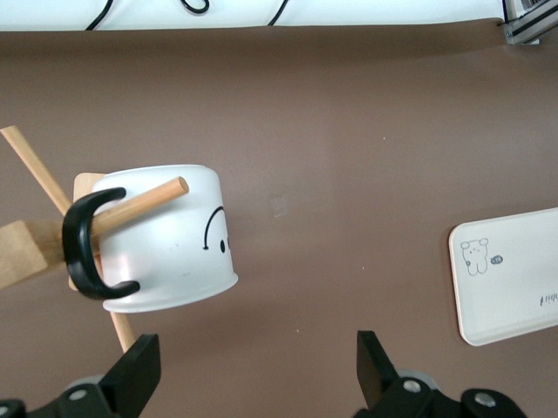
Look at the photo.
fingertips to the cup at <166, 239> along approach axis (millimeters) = 42
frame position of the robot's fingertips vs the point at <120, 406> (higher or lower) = higher
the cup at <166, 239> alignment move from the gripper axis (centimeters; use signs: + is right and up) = -5.9, 4.2
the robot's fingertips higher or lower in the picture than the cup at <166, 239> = lower
